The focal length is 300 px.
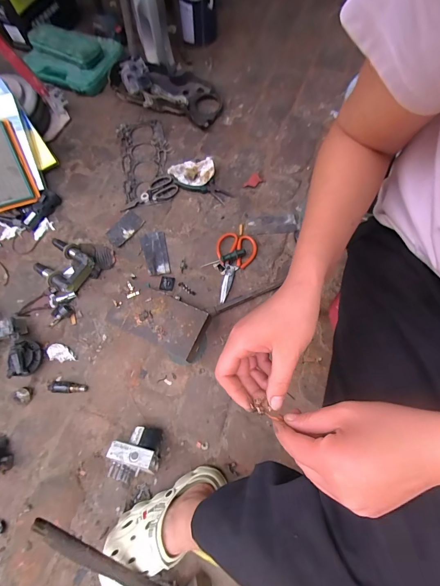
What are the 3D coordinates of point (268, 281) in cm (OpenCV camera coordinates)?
(12.7, -3.1, 79.2)

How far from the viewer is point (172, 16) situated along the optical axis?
1091 millimetres

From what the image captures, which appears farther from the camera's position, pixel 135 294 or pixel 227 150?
pixel 227 150

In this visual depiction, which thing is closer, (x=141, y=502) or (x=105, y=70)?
(x=141, y=502)

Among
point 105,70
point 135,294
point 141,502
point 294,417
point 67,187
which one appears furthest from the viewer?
point 105,70

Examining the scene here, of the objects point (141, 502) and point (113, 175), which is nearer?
point (141, 502)

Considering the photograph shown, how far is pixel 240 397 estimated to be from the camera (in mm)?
296

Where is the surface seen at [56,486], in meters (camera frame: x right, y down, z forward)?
(-0.346, 0.408, 0.640)

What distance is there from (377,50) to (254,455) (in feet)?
2.23

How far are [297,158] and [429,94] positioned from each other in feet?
2.54

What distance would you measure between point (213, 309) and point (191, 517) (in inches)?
16.77

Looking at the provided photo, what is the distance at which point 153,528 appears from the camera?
530 millimetres

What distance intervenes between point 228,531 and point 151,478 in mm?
331

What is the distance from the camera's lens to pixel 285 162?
92.9 cm

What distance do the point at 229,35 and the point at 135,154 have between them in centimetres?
61.1

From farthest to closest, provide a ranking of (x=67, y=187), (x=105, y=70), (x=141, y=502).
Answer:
(x=105, y=70), (x=67, y=187), (x=141, y=502)

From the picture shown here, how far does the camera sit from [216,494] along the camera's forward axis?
1.552 ft

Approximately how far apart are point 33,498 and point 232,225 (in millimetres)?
783

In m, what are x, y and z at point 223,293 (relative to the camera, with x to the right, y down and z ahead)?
(0.009, 0.002, 0.780)

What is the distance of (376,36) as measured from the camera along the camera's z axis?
21.1 centimetres

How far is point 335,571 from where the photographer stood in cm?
25.8

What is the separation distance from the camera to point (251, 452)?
2.135 ft

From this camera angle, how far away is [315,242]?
0.30 m
